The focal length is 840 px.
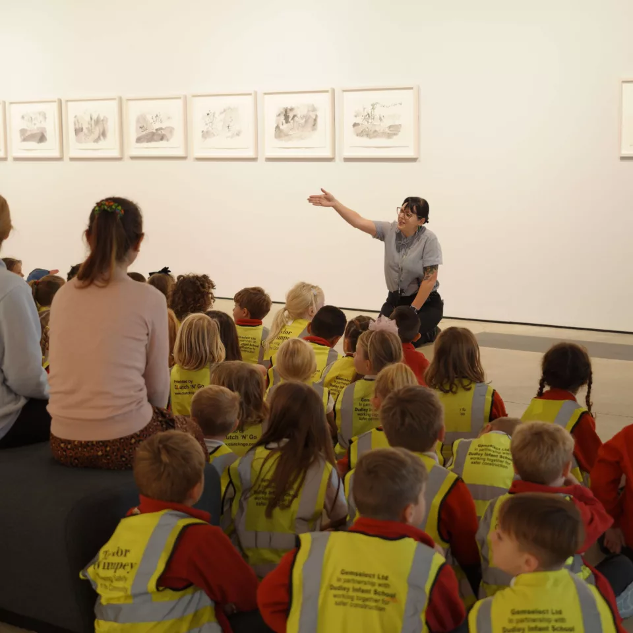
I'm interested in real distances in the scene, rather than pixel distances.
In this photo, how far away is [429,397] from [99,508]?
115 centimetres

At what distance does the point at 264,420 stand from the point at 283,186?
6833mm

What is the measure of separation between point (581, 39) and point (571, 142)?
981 mm

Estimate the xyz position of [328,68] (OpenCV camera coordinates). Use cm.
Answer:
(14, -281, 950)

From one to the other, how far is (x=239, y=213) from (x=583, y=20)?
4.47 metres

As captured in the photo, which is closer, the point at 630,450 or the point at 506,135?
the point at 630,450

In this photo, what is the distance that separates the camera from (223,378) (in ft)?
11.4

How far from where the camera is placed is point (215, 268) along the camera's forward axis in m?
10.6

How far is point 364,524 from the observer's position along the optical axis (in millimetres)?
2156

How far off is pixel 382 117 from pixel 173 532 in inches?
296

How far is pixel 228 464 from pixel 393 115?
6777 mm

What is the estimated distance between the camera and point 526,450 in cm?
264

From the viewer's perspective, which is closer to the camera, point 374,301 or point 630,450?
point 630,450

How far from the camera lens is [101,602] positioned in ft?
8.04

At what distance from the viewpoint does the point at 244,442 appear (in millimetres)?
3457

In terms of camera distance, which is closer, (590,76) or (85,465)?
(85,465)

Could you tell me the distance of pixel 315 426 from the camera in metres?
2.88

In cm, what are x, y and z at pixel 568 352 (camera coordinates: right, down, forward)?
(111, 16, 370)

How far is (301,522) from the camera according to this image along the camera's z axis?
2.81 meters

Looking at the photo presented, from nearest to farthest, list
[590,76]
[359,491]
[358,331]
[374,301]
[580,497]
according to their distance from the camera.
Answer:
[359,491] < [580,497] < [358,331] < [590,76] < [374,301]

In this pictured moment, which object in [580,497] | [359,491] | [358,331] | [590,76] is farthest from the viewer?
[590,76]

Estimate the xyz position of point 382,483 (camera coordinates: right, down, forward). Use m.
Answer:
(0.17, 0.43, 2.16)

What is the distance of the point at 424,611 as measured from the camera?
2.11 meters
